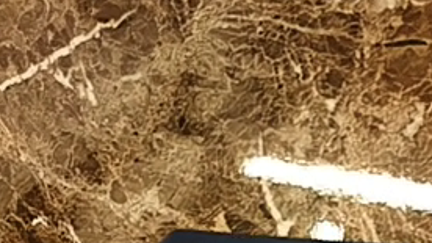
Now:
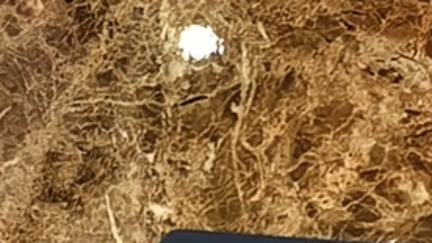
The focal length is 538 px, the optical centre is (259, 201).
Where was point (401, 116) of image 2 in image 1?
out of view
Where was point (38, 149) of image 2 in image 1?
[170, 67]
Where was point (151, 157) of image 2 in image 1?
[331, 104]
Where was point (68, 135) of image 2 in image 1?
[215, 56]
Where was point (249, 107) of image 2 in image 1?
out of view
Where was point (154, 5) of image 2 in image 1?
out of view
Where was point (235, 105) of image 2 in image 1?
out of view
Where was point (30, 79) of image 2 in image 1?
out of view
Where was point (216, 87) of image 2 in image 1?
out of view
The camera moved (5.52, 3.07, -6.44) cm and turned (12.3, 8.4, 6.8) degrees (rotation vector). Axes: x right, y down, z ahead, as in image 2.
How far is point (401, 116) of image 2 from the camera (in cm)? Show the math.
In image 1: out of view, so can't triangulate
Depth by eye ≈ 23.3 cm
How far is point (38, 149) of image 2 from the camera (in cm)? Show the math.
In image 1: (170, 67)
Lens distortion: too large to triangulate
Depth by eye ≈ 32.9 cm
